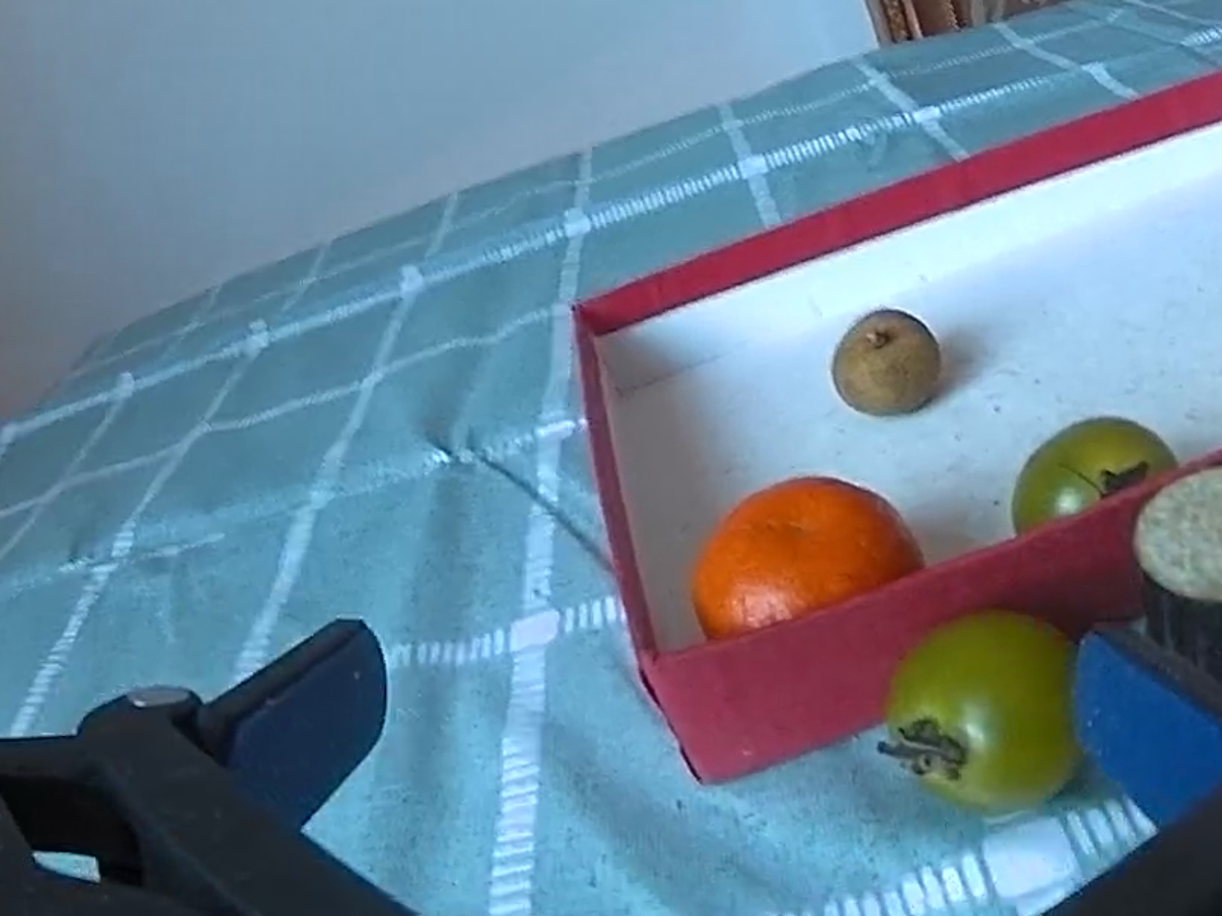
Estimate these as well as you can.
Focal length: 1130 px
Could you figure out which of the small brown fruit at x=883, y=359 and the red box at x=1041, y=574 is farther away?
The small brown fruit is deeper.
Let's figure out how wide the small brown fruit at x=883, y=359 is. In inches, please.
Something like 1.2 in.
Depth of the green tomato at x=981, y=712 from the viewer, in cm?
Maybe 16.8 cm.
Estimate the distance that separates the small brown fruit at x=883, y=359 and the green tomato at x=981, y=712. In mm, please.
My estimate is 132 mm.
